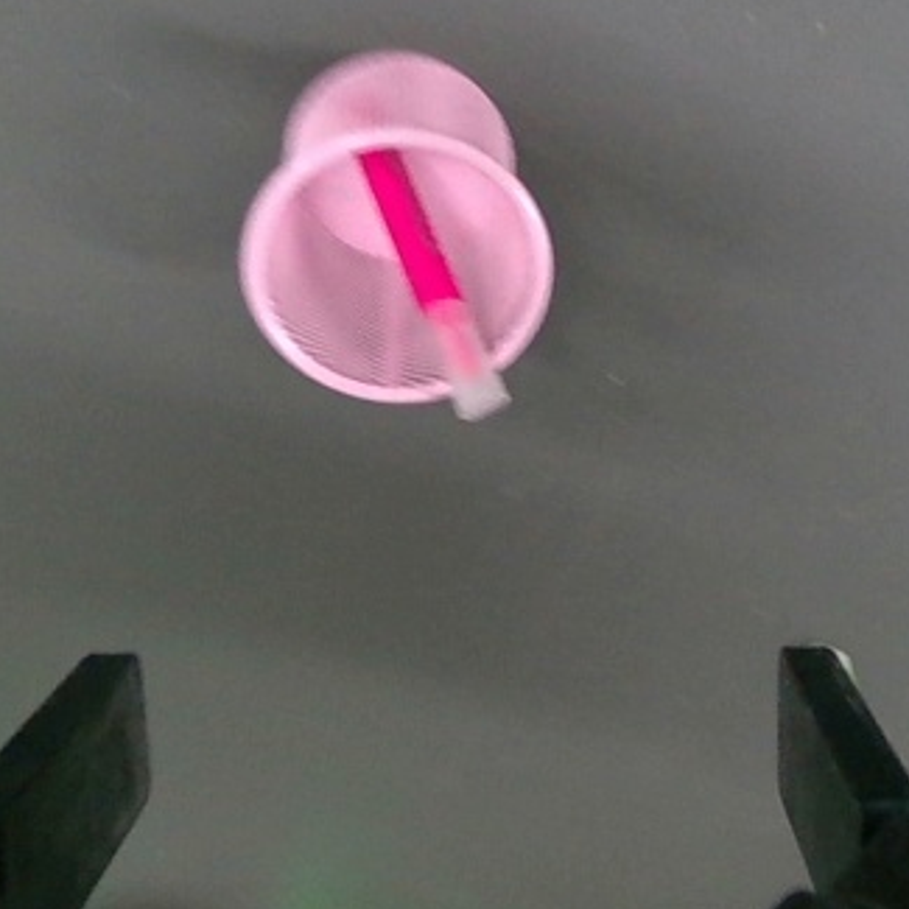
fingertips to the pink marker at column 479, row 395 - 17 centimetres.
